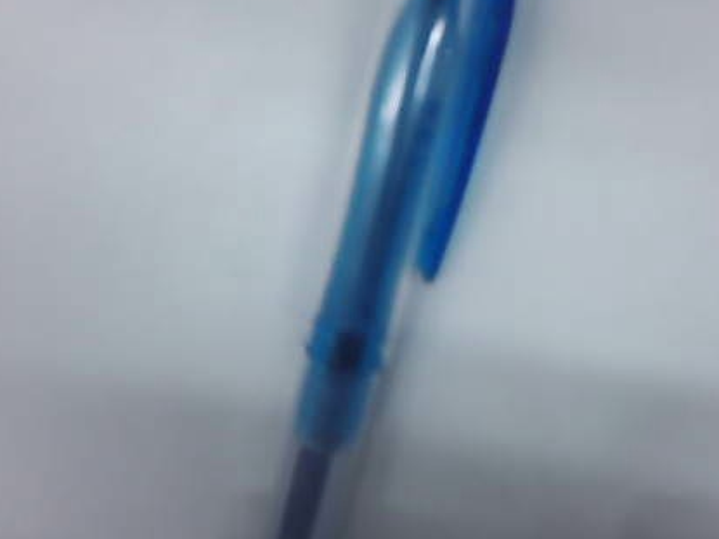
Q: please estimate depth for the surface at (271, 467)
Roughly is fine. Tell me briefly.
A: The surface at (271, 467) lies at roughly 13cm from the camera.
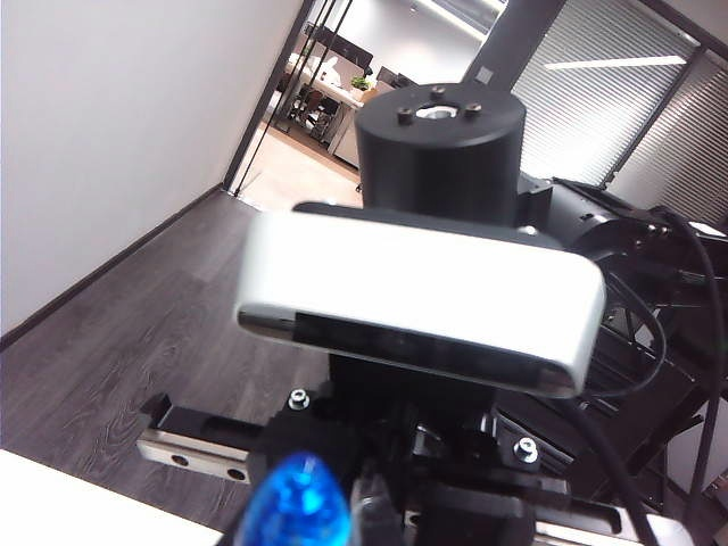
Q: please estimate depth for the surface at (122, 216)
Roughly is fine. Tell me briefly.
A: The surface at (122, 216) lies at roughly 210cm from the camera.
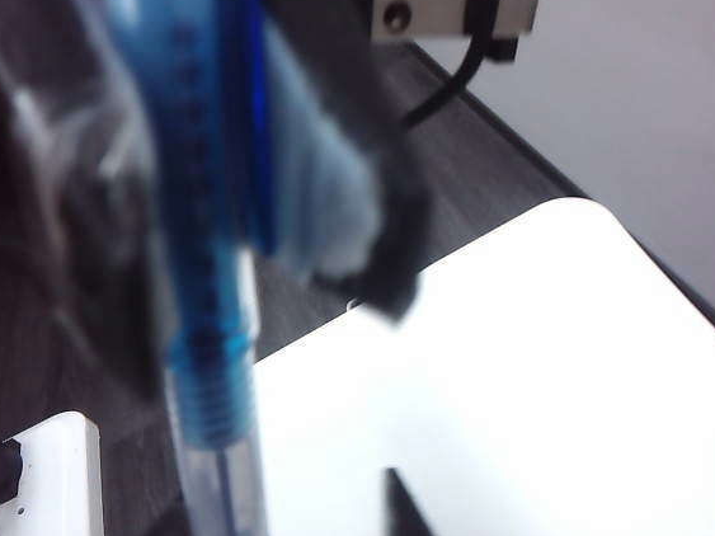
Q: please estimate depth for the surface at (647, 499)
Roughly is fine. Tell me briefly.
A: The surface at (647, 499) lies at roughly 41cm from the camera.
